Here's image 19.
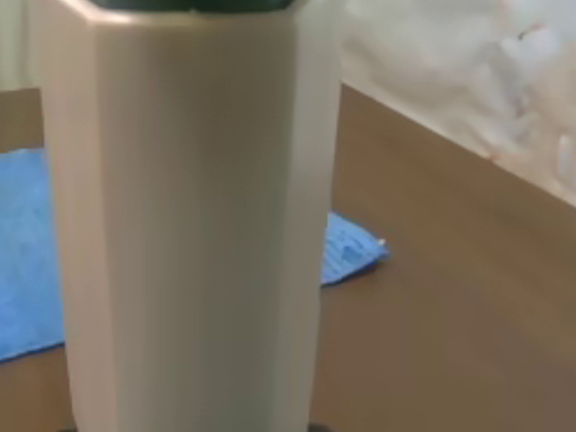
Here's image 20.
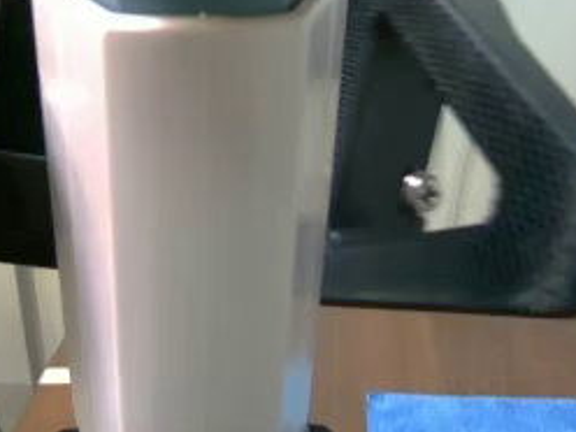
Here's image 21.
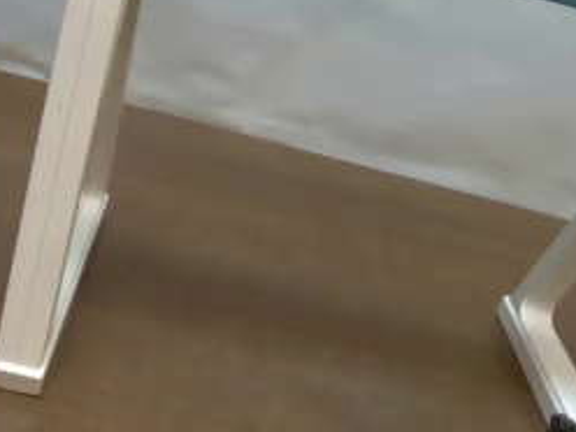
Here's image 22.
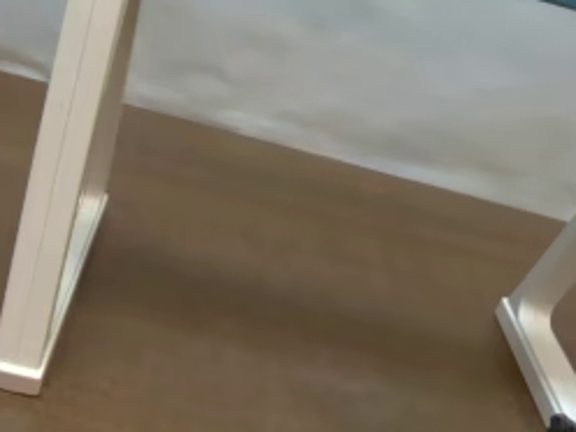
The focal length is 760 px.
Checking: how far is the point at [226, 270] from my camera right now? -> roughly 46.4 cm
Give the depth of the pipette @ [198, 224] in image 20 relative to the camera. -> roughly 5.8 cm
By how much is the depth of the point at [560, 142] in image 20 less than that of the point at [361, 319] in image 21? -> 37.0 cm
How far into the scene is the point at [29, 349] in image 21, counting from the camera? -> roughly 32.5 cm
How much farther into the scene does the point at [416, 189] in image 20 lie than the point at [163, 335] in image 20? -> roughly 7.2 cm
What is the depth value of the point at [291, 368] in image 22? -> roughly 40.5 cm
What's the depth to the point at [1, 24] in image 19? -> roughly 140.2 cm
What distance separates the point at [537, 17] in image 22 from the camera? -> roughly 61.1 cm
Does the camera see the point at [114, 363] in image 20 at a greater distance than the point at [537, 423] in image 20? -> no
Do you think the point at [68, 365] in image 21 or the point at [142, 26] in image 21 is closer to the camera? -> the point at [68, 365] in image 21
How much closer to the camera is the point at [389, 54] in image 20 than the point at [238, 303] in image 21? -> 30.3 cm
